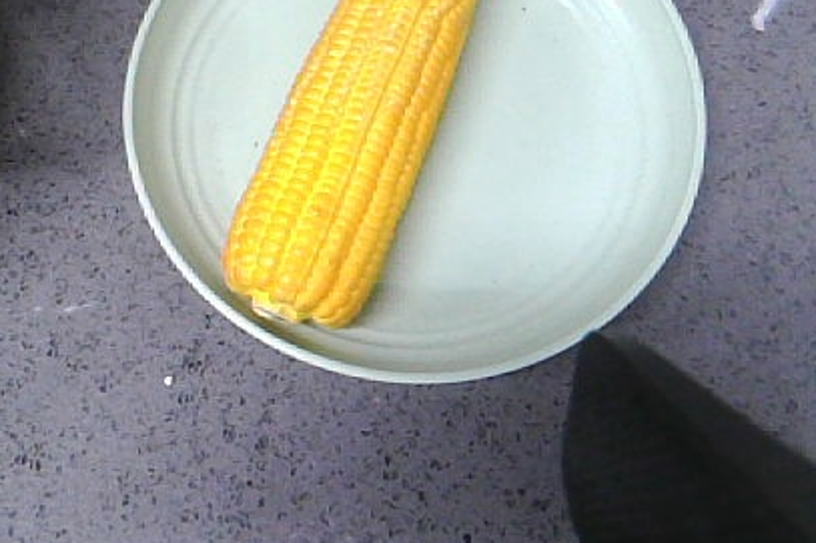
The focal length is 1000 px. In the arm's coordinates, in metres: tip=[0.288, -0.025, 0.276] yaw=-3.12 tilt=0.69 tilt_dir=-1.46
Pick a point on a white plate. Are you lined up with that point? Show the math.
White plate: at (550, 205)
Where the gripper would land if lowered straight down: (315, 461)
Gap right in the image ≈ 0.081 m
Gap up in the image ≈ 0.085 m
Image right, in the arm's axes = (cos(yaw), sin(yaw)) = (cos(-3.12), sin(-3.12)) = (-1.000, -0.022)
Image up, in the arm's axes = (-sin(yaw), cos(yaw)) = (0.022, -1.000)
Move = gap right × image right + gap up × image up = 0.081 × (-1.000, -0.022) + 0.085 × (0.022, -1.000) = (-0.079, -0.087) m
Target = tip + move = (0.288, -0.025) + (-0.079, -0.087) = (0.209, -0.112) m
Distance to move = √((-0.079)² + (-0.087)²) = 0.118 m
Lined up (within 0.02 m)? 0.118 ≥ 0.02, so no
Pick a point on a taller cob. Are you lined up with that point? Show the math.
Taller cob: at (317, 213)
Where the gripper would land if lowered straight down: (315, 461)
Gap right in the image ≈ 0.002 m
Gap up in the image ≈ 0.070 m
Image right, in the arm's axes = (cos(yaw), sin(yaw)) = (cos(-3.12), sin(-3.12)) = (-1.000, -0.022)
Image up, in the arm's axes = (-sin(yaw), cos(yaw)) = (0.022, -1.000)
Move = gap right × image right + gap up × image up = 0.002 × (-1.000, -0.022) + 0.070 × (0.022, -1.000) = (0.000, -0.070) m
Target = tip + move = (0.288, -0.025) + (0.000, -0.070) = (0.288, -0.095) m
Distance to move = √(0.000² + (-0.070)²) = 0.070 m
Lined up (within 0.02 m)? 0.070 ≥ 0.02, so no
